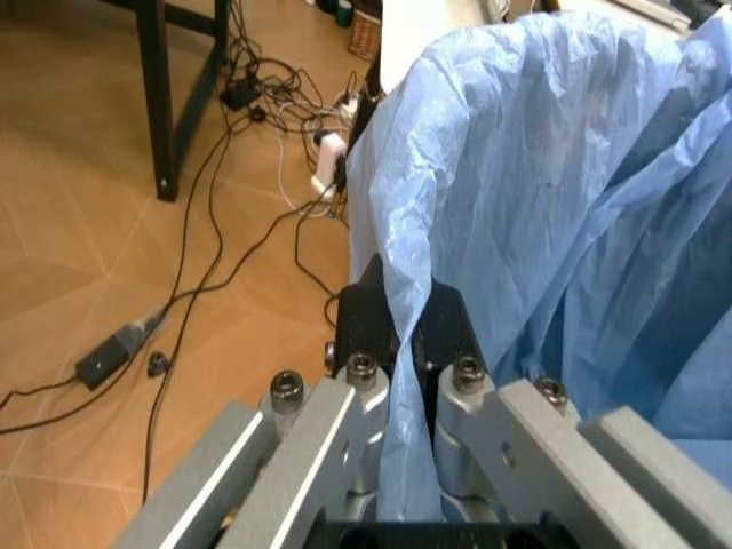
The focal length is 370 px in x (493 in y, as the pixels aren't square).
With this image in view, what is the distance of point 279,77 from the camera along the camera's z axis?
5.589 feet

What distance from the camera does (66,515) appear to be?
70.9 centimetres

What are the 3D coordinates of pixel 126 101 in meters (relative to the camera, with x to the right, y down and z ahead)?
(-0.883, -0.487, 1.346)

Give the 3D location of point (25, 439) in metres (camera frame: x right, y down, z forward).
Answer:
(-0.699, 0.250, 0.751)

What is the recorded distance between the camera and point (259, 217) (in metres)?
1.232

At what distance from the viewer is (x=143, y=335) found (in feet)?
2.984

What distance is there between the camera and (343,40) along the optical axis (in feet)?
6.866

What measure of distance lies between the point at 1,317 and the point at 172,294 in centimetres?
35.9

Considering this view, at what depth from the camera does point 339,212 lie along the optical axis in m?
1.348

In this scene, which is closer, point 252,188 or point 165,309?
point 165,309

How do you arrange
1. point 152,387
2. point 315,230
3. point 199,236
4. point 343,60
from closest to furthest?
point 152,387 < point 199,236 < point 315,230 < point 343,60

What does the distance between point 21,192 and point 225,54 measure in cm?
87.8

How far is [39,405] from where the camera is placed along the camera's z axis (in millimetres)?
787

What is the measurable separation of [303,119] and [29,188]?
36.95 inches

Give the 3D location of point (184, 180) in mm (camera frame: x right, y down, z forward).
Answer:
(-604, -244, 1226)

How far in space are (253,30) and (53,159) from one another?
1074 millimetres

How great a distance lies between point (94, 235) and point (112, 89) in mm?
565

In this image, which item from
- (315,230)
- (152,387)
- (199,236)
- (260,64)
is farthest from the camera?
(260,64)

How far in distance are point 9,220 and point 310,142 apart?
0.956 meters

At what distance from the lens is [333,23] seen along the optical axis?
2.159 meters

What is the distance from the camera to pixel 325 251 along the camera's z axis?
1239mm

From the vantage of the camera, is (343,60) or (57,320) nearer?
(57,320)
